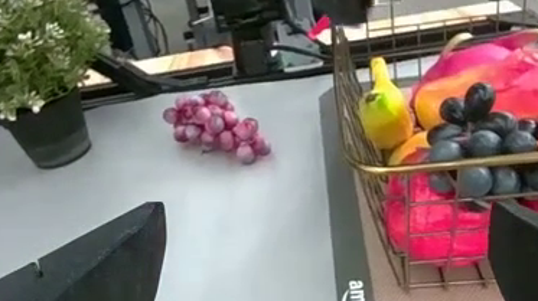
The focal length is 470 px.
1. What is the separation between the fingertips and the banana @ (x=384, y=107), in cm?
Something like 24.0 centimetres.
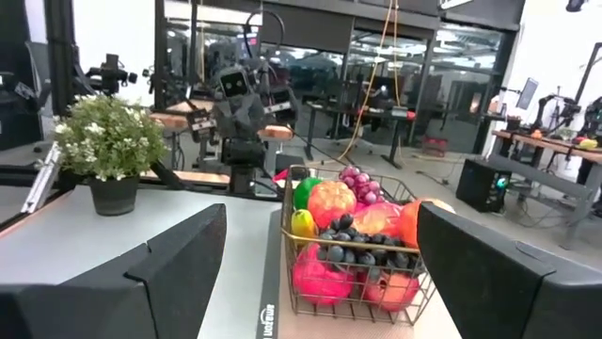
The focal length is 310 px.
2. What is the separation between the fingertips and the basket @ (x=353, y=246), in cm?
Something like 24.0 centimetres.
